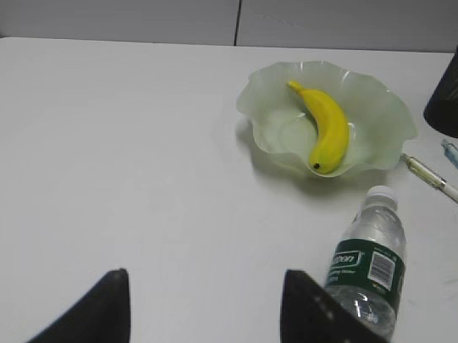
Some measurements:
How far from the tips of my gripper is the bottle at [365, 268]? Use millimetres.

274 mm

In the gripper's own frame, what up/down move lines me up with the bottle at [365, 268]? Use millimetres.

114 mm down

